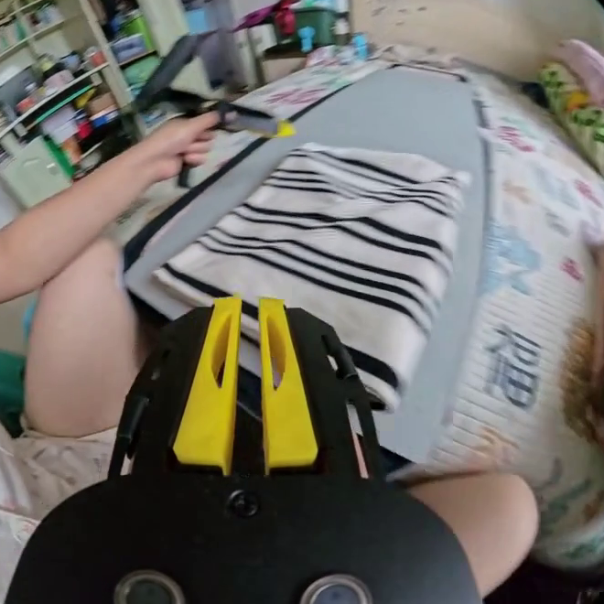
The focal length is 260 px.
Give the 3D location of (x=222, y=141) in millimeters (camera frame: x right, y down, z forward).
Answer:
(-229, -514, 700)

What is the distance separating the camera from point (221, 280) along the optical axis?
0.343 metres

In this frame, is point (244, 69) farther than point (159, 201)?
Yes

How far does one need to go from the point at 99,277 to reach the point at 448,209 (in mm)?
594

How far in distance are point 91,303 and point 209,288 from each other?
200 mm

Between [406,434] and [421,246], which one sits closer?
[406,434]

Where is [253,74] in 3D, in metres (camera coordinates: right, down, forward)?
(-0.375, -2.474, 2.135)

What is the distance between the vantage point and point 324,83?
103.4cm

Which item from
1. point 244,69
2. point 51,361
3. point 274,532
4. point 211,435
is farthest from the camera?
point 244,69

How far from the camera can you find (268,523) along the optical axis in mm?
41

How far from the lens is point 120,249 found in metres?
0.399

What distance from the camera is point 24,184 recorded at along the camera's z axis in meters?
1.301

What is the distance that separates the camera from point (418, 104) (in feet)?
2.433

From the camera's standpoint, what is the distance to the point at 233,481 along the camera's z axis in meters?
0.047

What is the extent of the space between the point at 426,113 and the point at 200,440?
100.4cm

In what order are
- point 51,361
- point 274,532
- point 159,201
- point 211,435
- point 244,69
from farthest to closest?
1. point 244,69
2. point 159,201
3. point 51,361
4. point 211,435
5. point 274,532

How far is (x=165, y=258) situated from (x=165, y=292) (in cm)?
7.6

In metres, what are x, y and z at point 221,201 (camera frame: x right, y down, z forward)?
(-0.158, -0.206, 0.483)

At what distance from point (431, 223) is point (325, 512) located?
418 millimetres

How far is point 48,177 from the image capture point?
1505mm

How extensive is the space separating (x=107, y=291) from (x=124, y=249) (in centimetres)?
11.2

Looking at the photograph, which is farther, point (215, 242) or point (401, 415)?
point (215, 242)

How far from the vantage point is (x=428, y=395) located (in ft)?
0.907
